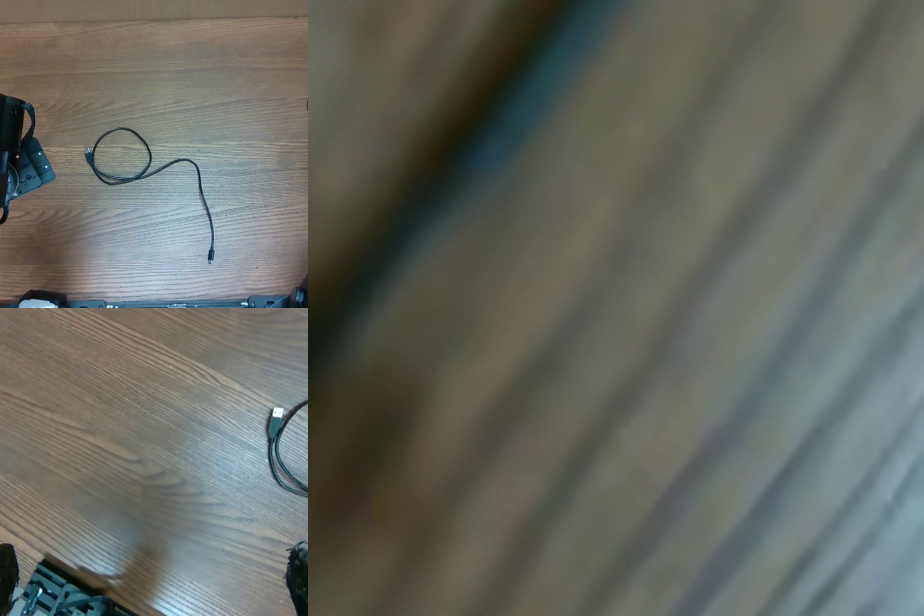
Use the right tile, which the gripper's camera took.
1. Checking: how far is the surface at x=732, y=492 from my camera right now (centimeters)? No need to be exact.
13 centimeters from the camera.
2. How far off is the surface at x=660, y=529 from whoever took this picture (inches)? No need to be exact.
It's roughly 5 inches from the lens.
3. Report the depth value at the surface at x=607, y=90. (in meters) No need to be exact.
Estimated at 0.12 meters.
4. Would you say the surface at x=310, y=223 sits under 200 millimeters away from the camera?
yes
